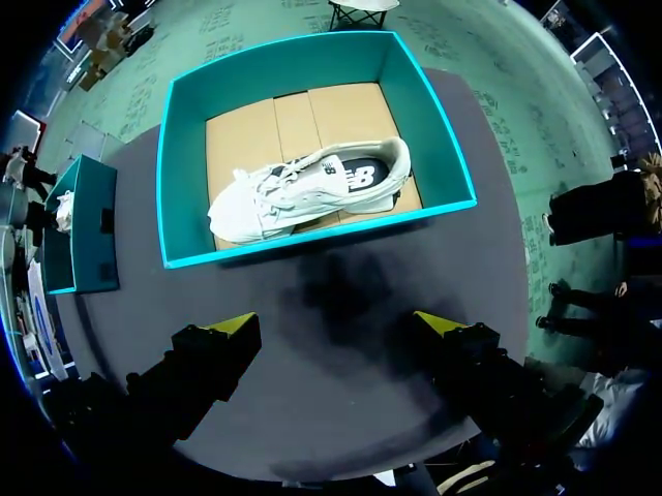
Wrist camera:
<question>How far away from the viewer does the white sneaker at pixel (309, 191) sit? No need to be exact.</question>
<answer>The depth is 23 cm.</answer>
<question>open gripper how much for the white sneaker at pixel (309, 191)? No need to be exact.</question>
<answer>roughly 8 cm</answer>
